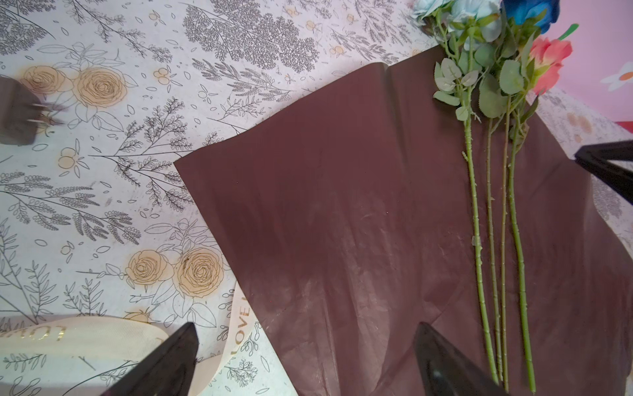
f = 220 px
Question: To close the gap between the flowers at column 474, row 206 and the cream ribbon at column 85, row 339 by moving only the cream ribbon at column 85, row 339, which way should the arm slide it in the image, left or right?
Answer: Right.

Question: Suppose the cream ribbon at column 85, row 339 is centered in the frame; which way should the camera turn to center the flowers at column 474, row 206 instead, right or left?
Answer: Right.

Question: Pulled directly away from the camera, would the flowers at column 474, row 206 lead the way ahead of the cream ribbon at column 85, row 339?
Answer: Yes.

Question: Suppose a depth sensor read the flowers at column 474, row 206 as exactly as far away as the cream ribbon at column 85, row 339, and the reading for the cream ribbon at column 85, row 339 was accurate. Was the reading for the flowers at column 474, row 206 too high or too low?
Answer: Too low.

